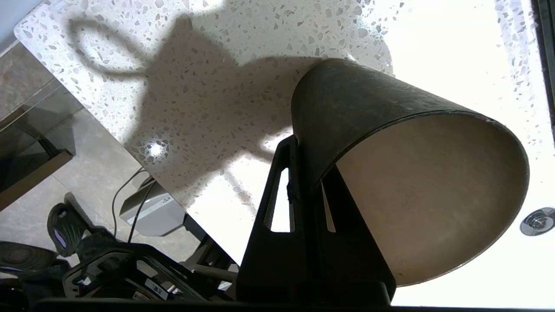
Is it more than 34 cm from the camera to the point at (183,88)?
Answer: No.
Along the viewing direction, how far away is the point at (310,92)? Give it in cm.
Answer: The depth is 15.2 cm.
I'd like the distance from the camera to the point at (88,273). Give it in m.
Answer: It's 0.363 m away.
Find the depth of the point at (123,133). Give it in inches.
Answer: It's about 8.0 in away.
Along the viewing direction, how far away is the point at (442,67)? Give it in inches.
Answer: It's about 7.3 in away.
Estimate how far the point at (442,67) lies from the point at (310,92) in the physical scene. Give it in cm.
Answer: About 10.1 cm.
